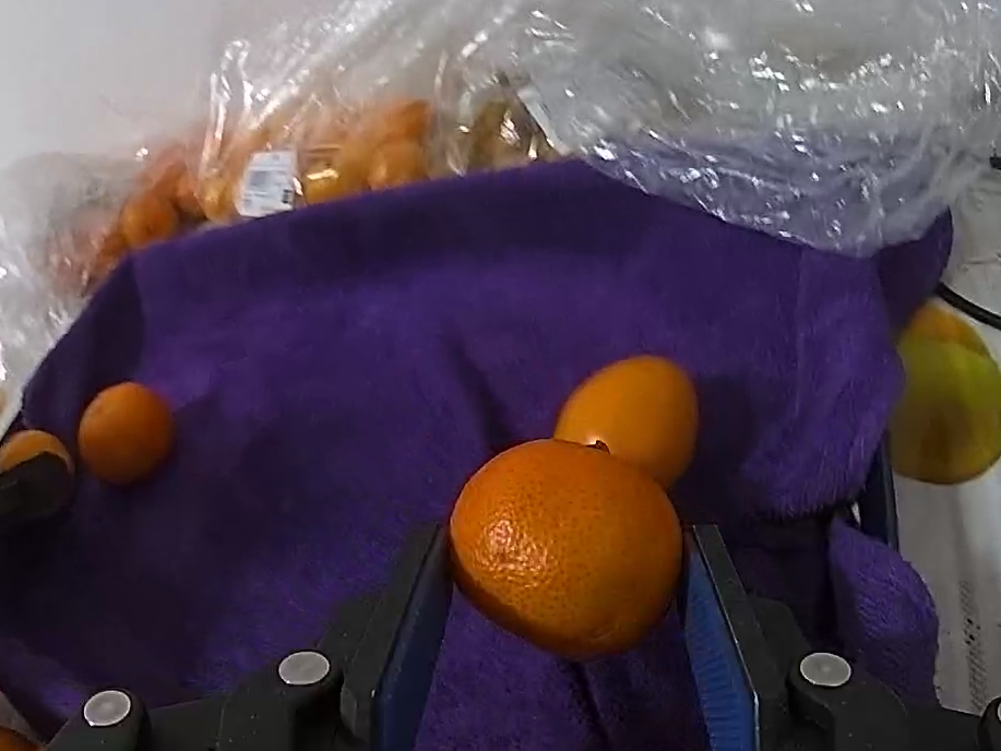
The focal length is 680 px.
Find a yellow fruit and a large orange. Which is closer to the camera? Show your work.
Yellow fruit: pixel (633, 407), depth ≈ 15.2 cm
Large orange: pixel (565, 540), depth ≈ 10.5 cm
Comparison: 10.5 < 15.2
Answer: large orange
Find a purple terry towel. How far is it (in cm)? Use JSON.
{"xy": [342, 358], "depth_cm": 23.9}
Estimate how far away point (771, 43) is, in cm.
20.3
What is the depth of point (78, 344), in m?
0.261
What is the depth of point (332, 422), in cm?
21.6
